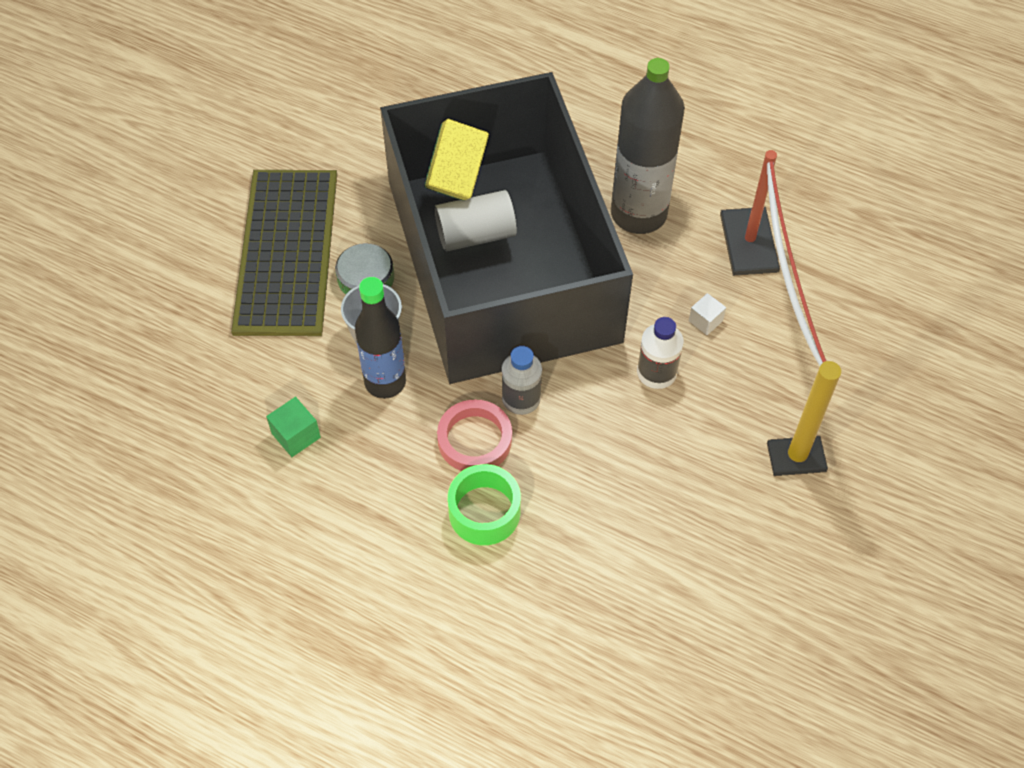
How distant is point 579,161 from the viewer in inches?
75.77

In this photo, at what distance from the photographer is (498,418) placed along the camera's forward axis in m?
1.861

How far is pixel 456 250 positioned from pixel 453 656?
0.633 meters

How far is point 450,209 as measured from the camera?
6.398 feet

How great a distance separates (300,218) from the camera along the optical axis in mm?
2049

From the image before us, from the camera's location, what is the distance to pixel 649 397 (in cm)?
190.6

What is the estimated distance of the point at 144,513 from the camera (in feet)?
5.944

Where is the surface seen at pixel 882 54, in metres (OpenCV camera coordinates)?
(0.614, -0.546, 2.247)

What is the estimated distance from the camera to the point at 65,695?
1.683 meters

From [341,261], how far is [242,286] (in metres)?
0.150

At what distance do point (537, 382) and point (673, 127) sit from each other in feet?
1.307

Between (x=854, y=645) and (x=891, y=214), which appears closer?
(x=854, y=645)

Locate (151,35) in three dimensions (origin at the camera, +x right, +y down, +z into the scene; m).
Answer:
(-0.603, -0.583, 2.266)

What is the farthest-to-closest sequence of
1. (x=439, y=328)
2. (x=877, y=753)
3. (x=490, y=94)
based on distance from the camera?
(x=490, y=94), (x=439, y=328), (x=877, y=753)

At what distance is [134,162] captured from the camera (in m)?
2.124

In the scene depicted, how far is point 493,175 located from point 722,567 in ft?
2.374

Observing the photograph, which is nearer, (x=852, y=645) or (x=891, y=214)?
(x=852, y=645)
